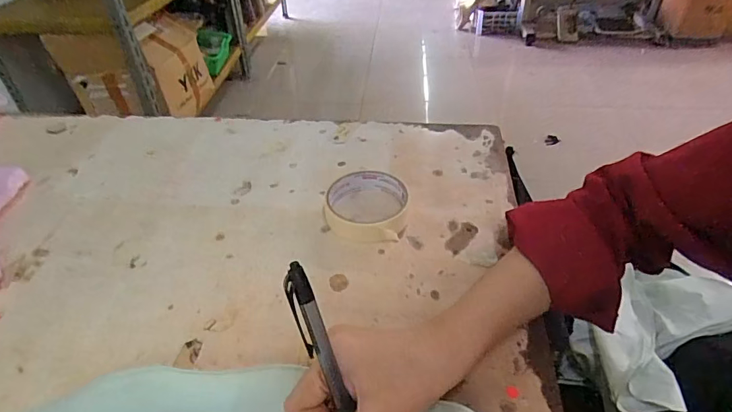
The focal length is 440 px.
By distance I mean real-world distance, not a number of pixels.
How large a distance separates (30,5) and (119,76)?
0.294 metres

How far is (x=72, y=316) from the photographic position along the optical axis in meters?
0.369

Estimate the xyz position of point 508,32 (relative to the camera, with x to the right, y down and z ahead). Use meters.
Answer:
(0.855, -1.037, 2.635)

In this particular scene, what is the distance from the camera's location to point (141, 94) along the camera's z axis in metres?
1.492

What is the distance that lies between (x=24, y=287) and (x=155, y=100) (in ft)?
4.249

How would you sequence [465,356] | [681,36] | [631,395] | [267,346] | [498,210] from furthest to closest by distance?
[681,36] → [631,395] → [498,210] → [267,346] → [465,356]

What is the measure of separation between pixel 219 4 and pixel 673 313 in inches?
93.49

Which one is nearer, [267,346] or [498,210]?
[267,346]

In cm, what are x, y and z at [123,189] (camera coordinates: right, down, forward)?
(-27.3, -1.8, 49.6)

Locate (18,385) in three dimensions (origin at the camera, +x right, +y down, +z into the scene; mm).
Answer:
(-256, 132, 325)

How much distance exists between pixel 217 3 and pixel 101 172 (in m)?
2.105

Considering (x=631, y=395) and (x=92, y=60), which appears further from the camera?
(x=92, y=60)

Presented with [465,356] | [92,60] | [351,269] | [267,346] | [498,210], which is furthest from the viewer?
[92,60]

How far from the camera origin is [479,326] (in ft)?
0.986

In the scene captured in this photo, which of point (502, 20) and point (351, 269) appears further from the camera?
point (502, 20)

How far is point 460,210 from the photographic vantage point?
0.456 meters

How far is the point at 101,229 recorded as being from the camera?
451mm

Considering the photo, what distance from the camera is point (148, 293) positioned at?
0.385m

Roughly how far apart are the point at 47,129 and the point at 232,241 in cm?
36.9

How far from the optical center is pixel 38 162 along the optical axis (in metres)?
0.533

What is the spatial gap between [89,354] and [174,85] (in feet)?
4.924

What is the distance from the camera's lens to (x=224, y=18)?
91.70 inches

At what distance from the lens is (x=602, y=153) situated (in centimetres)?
205.7
